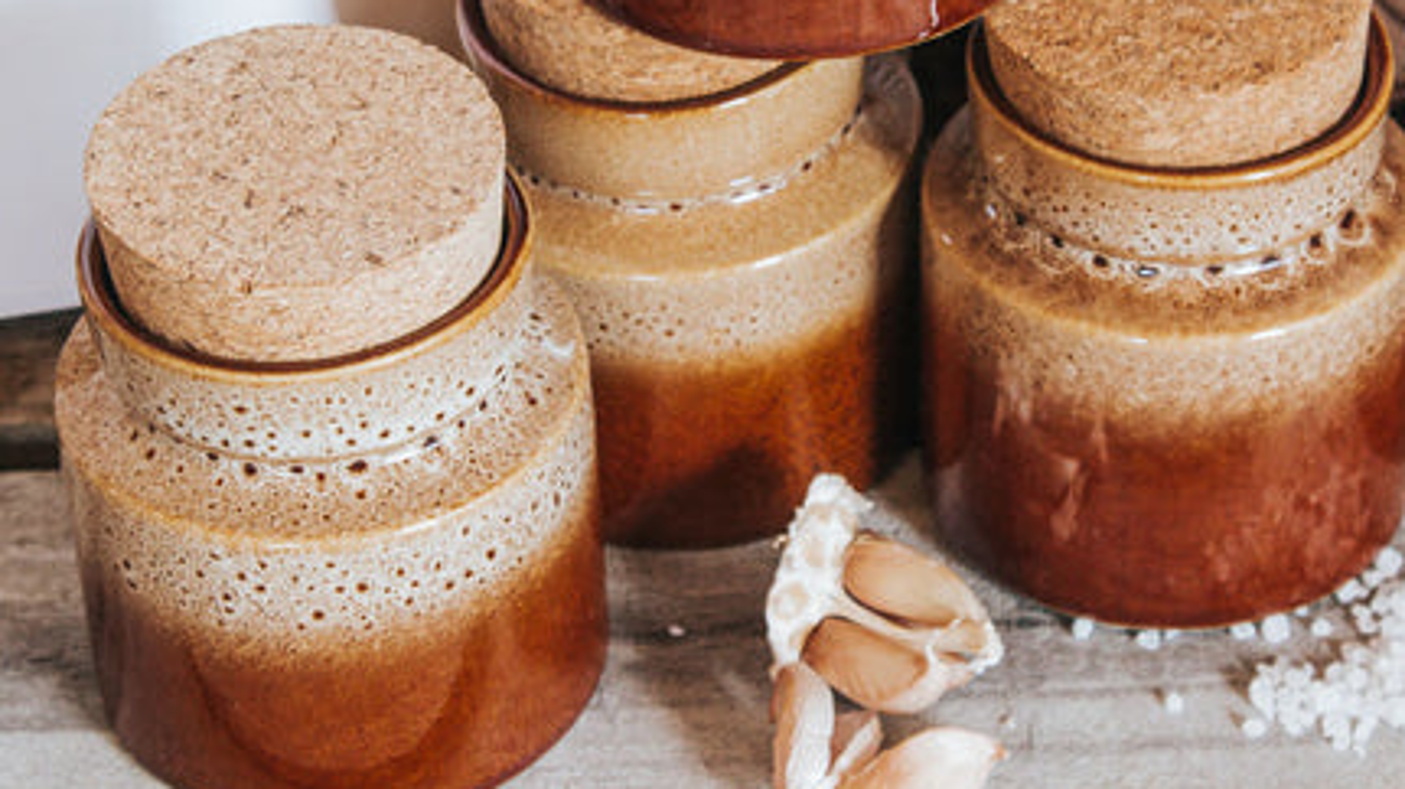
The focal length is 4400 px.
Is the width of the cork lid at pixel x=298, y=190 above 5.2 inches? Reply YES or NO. NO
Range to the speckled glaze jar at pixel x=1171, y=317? 28.1 inches
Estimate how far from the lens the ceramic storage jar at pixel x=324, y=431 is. 26.8 inches
